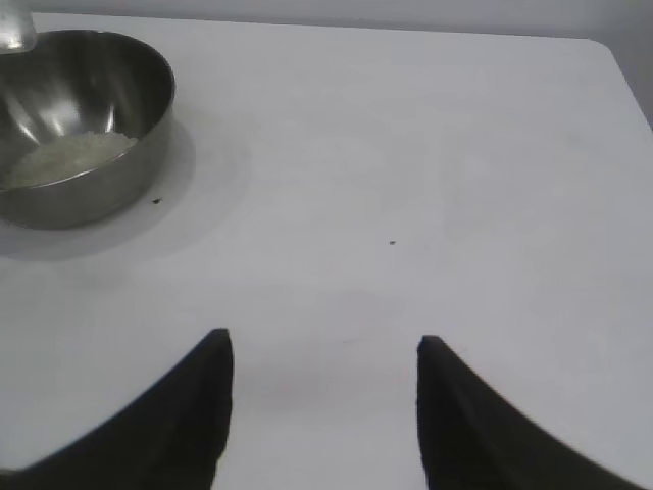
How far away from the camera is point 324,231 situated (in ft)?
1.328

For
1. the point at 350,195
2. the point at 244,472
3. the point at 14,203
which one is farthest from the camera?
the point at 350,195

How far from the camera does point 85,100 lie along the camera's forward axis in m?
0.455

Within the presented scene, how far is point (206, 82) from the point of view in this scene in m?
0.524

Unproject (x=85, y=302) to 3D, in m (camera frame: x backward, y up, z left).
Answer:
(-0.367, -0.048, 0.170)

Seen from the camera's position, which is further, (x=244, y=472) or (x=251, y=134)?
(x=251, y=134)

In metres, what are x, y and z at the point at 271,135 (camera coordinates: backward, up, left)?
(-0.474, 0.089, 0.053)

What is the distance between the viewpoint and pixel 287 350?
34.5 cm

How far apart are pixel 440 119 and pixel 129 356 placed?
33.3 centimetres

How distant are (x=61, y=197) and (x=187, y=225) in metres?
0.089

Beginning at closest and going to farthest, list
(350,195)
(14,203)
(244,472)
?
1. (244,472)
2. (14,203)
3. (350,195)

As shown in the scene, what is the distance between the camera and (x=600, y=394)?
33.0 centimetres

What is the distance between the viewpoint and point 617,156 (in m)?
0.459

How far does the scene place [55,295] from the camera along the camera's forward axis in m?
0.371

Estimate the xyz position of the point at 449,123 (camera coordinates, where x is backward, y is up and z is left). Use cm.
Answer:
(-48.7, 10.3, -11.1)

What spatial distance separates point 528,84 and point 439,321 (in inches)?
11.56

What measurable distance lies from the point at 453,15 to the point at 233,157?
1.028 ft

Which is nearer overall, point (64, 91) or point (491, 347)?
point (491, 347)

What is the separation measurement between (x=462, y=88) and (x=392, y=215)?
0.614ft

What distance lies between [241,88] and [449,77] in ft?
0.688

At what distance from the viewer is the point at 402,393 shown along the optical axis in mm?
330

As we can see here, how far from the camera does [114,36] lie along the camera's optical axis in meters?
0.426
